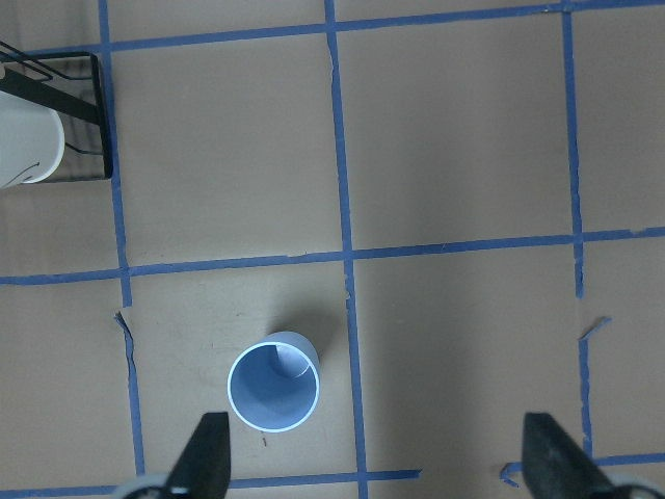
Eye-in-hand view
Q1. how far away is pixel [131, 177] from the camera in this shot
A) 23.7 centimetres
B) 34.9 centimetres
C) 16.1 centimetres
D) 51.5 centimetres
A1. D

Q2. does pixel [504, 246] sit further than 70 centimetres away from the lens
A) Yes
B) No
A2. B

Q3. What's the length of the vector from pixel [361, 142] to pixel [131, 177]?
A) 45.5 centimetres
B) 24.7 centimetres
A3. B

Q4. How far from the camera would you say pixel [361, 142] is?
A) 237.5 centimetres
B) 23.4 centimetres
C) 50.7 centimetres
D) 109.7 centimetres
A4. C

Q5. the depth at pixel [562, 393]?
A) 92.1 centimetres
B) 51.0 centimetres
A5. B

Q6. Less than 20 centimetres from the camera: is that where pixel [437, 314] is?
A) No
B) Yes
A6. A

